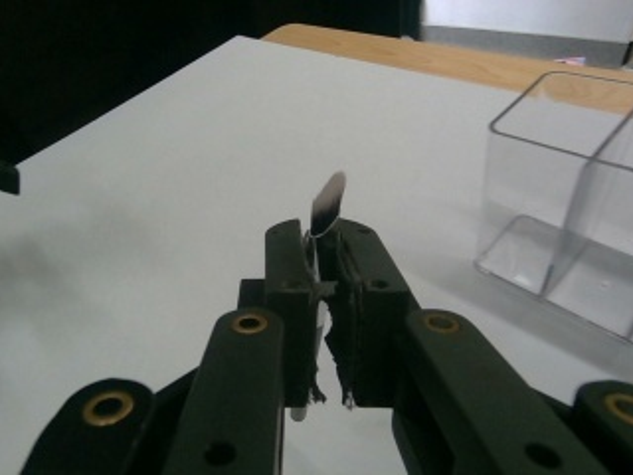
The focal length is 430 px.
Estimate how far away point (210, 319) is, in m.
0.291
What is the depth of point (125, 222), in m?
0.388
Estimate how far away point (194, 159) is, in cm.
43.2
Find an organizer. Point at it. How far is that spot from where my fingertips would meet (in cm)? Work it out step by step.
Where the fingertips would meet: pixel (310, 262), depth ≈ 11.2 cm
Organizer: pixel (586, 238), depth ≈ 19.4 cm
Ahead = object depth − fingertip depth = 19.4 − 11.2 = 8.2 cm
Right of the fingertips ≈ 13.2 cm
Down from the fingertips ≈ -0.6 cm
Distance = √(ahead² + right² + down²) = √(8.2² + 13.2² + (-0.6)²) = 15.6 cm
